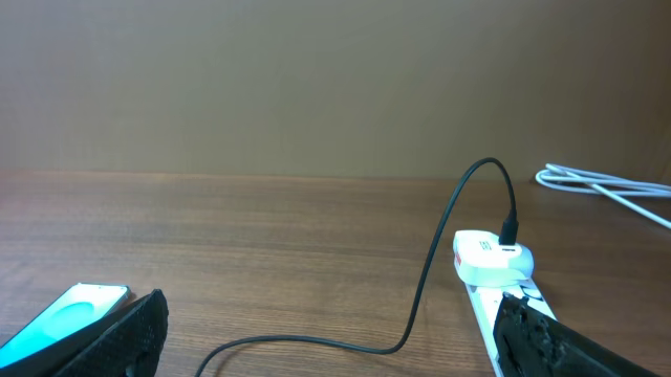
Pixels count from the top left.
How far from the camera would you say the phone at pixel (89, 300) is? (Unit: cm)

34.5cm

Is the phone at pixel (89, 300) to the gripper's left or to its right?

left

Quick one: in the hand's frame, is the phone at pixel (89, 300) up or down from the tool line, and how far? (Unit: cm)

down by 17.7cm

